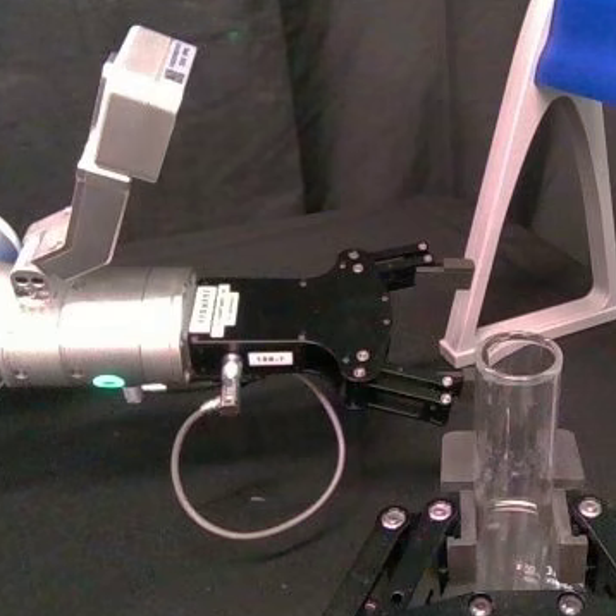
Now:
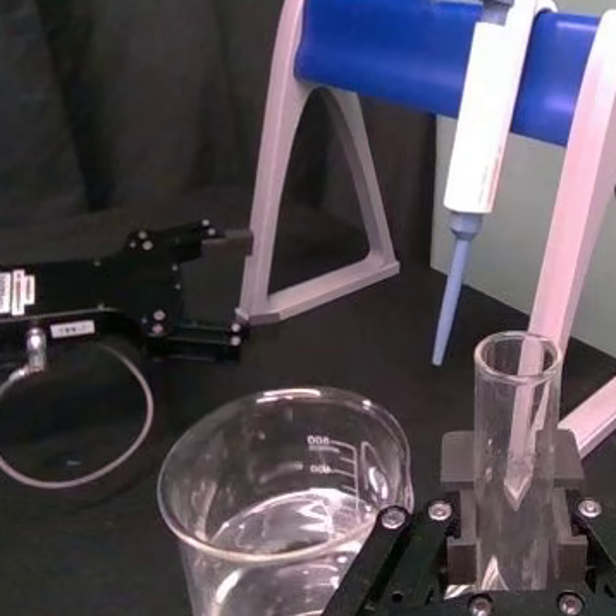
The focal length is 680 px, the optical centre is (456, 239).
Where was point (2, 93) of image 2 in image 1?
[240, 91]
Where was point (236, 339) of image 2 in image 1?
[446, 397]
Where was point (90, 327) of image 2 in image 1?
[288, 359]
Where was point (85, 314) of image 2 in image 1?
[285, 344]
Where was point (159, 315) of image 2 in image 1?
[362, 356]
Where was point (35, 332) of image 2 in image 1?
[232, 359]
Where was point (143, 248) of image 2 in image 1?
[353, 271]
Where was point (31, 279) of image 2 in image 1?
[235, 296]
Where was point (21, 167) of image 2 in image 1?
[249, 165]
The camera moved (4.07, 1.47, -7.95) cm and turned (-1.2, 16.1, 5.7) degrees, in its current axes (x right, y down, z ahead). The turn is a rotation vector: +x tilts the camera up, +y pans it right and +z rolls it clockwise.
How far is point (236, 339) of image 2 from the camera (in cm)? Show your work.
In image 1: (446, 397)
Lens distortion: small
Without the rotation = (446, 397) rotated by (1.2, -16.1, -5.7) degrees = (266, 398)
Disparity in y = 398 − 339 = 59 px
Pixels from centre = 398 − 239 = 159 px
Depth = (focal length × move down − pixels from centre × move ahead) ÷ disparity = (680 × 1.47 − 159 × (-7.95)) ÷ 59 = (999.6 − (-1264.05)) ÷ 59 = 2263.65 ÷ 59 = 38.4 cm
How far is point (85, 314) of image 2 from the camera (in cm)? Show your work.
In image 1: (285, 344)
Lens distortion: small
Without the rotation = (285, 344) rotated by (1.2, -16.1, -5.7) degrees = (74, 370)
Disparity in y = 370 − 314 = 56 px
Pixels from centre = 370 − 239 = 131 px
Depth = (focal length × move down − pixels from centre × move ahead) ÷ disparity = (680 × 1.47 − 131 × (-7.95)) ÷ 56 = (999.6 − (-1041.45)) ÷ 56 = 2041.05 ÷ 56 = 36.4 cm
